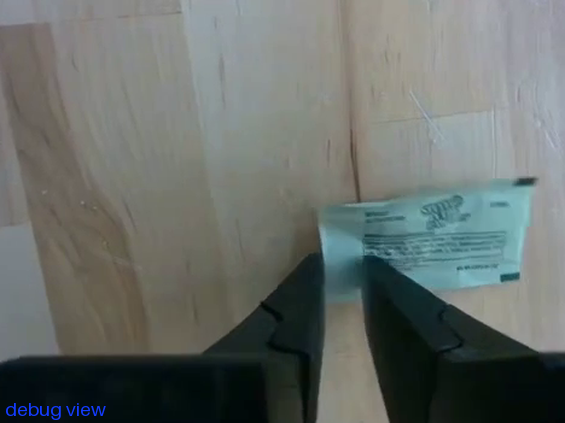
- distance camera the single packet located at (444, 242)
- 104 mm
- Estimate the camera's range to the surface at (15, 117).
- 92 mm
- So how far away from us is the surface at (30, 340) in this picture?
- 97 mm
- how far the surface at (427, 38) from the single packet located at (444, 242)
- 54 mm
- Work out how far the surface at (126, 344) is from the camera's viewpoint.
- 100 mm
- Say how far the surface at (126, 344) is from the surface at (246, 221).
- 42 mm
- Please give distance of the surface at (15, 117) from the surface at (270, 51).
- 60 mm
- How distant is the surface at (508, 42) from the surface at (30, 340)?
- 143 mm
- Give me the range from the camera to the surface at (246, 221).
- 100 mm
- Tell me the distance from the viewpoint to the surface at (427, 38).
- 99 mm
